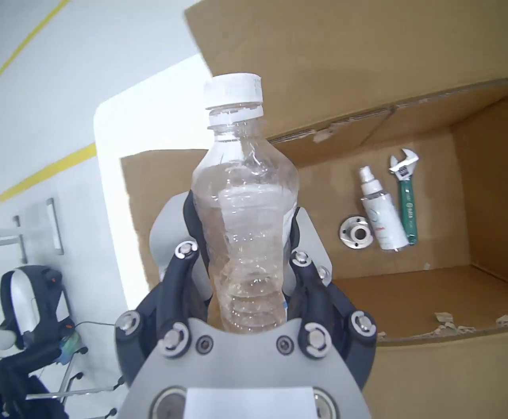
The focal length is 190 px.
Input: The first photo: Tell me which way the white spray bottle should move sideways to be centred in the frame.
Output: Left
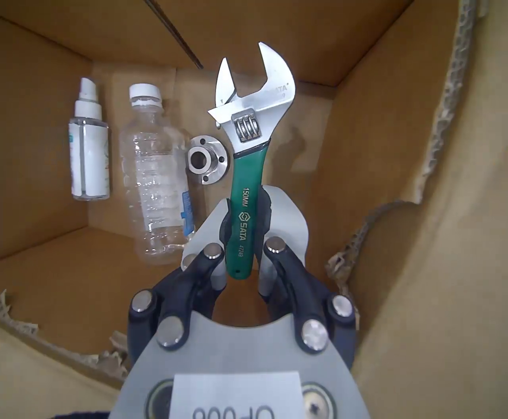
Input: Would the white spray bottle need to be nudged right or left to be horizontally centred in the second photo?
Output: Right
